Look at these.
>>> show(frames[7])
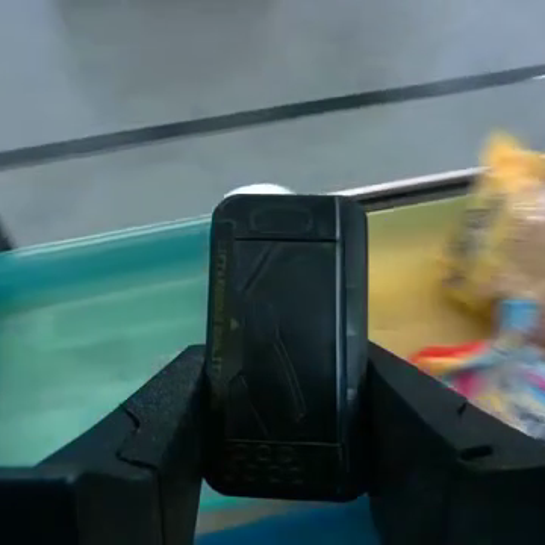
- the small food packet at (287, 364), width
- 2.9 cm
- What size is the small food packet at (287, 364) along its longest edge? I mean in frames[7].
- 5.5 cm
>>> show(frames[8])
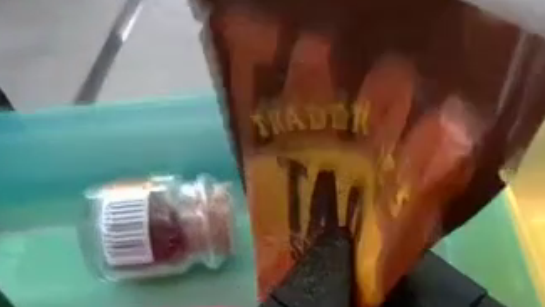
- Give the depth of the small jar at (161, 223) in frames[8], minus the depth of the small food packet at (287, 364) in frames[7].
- 11.7 cm
